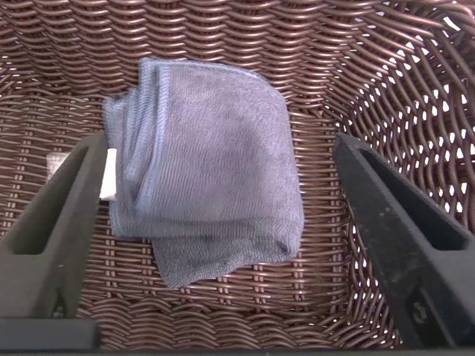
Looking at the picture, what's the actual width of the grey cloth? 0.097 metres
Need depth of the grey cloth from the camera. 0.183 metres
